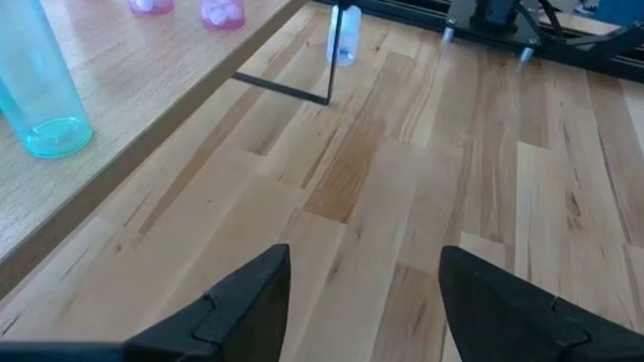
### From the camera's point of view, is the spot at pixel [99, 143] or the spot at pixel [551, 160] farther away?
the spot at pixel [551, 160]

### What is the distance between the camera and the spot at pixel [492, 167], in centimeters?
roughly 37.3cm

### What distance separates the spot at pixel [261, 263] from the camera, in centimeters?
roughly 9.0cm

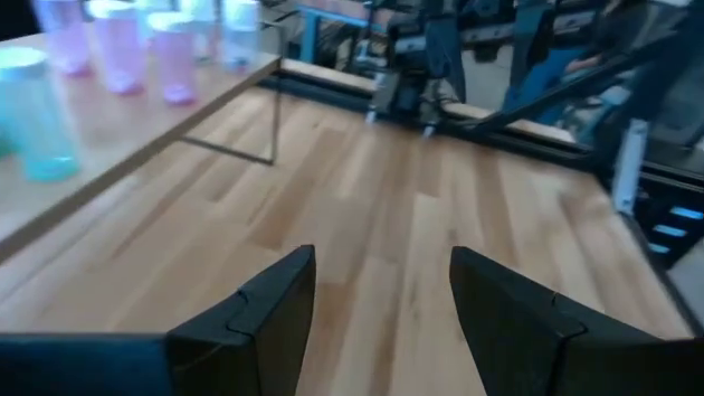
### From the camera's point of view, is the spot at pixel [412, 112] or the spot at pixel [348, 294] farther away?
the spot at pixel [412, 112]

### What is the distance between the camera and the spot at pixel [249, 156], in centimeters?
roughly 49.7cm

### What distance separates the spot at pixel [396, 260] from the camera, in centimeters?
roughly 39.2cm

